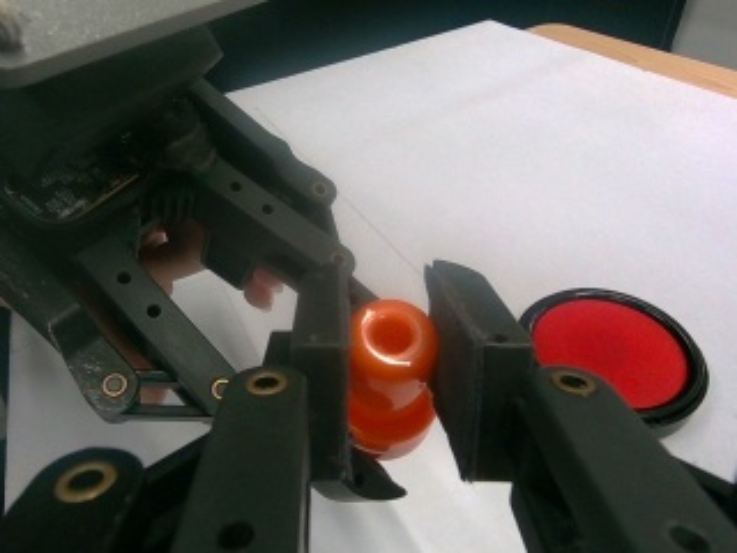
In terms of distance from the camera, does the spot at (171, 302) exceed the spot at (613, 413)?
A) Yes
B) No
A
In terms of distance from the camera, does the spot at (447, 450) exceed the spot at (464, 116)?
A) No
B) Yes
A
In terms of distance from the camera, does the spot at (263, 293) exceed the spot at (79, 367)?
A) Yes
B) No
A
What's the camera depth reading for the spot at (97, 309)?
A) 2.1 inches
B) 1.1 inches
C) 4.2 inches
C
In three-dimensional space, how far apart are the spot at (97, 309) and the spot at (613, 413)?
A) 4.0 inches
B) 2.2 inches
A
